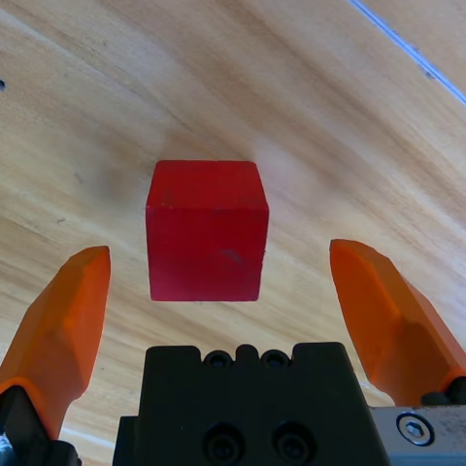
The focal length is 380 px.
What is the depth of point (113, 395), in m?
0.239
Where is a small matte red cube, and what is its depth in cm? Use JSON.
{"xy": [208, 211], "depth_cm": 12.2}
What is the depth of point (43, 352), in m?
0.089
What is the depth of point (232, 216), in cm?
12.3
